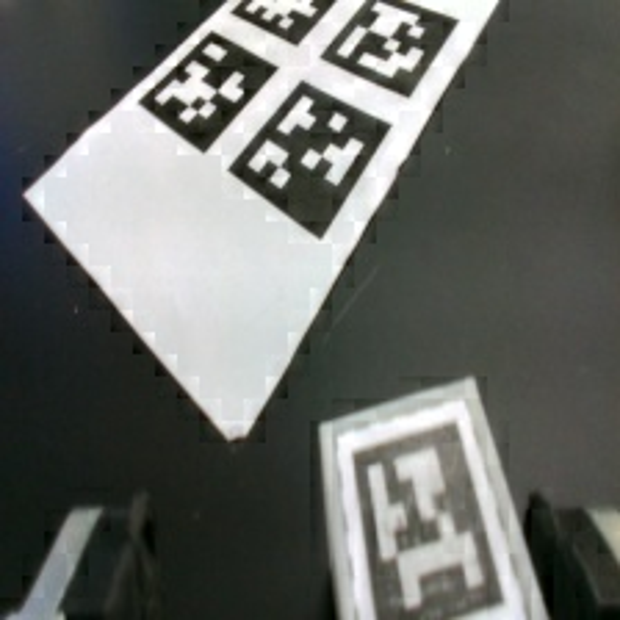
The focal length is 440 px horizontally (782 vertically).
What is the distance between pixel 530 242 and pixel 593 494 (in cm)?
5.2

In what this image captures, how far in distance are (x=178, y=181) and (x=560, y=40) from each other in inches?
6.54

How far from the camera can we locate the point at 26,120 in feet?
0.698

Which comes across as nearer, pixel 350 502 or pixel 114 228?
pixel 350 502

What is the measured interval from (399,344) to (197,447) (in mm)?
60

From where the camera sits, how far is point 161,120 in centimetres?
19.8

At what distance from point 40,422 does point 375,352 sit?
101mm

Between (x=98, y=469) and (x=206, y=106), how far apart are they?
109 millimetres

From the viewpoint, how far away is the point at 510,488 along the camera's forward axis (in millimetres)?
106

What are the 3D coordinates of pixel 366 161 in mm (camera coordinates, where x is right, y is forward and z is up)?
(20, 168, 31)

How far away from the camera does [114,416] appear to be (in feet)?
0.424

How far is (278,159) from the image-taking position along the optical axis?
0.575ft

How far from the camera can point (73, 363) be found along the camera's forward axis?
0.140 meters

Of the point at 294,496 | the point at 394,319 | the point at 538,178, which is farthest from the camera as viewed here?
the point at 538,178

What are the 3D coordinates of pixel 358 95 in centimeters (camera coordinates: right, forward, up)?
(1.9, 18.9, 5.1)

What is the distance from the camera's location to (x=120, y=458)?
0.403 feet

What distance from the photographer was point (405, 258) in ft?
0.472

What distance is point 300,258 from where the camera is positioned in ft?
0.489

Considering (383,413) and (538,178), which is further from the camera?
(538,178)

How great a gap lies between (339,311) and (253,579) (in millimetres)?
53

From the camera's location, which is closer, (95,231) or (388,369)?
(388,369)

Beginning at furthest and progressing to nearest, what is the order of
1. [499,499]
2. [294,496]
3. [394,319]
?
[394,319]
[294,496]
[499,499]

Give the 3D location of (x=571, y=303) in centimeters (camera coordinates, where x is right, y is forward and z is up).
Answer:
(7.5, 12.8, 0.0)
